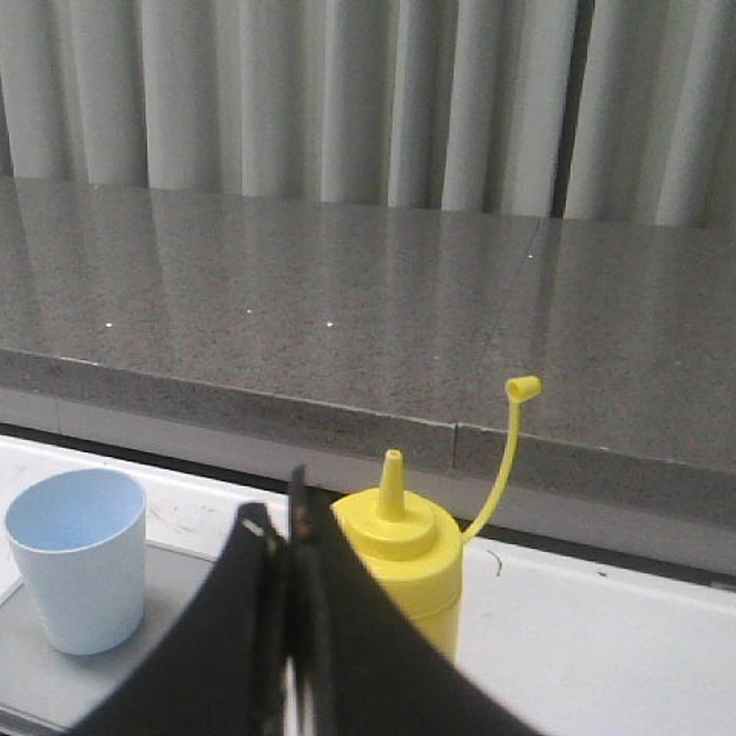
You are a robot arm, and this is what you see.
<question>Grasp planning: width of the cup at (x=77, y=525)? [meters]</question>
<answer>0.066 meters</answer>
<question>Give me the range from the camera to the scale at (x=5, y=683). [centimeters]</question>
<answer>41.2 centimeters</answer>
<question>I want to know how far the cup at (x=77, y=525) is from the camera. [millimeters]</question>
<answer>438 millimeters</answer>
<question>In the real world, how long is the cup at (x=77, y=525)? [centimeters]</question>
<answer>10.0 centimeters</answer>
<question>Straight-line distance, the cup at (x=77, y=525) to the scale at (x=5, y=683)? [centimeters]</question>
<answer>8.9 centimeters</answer>
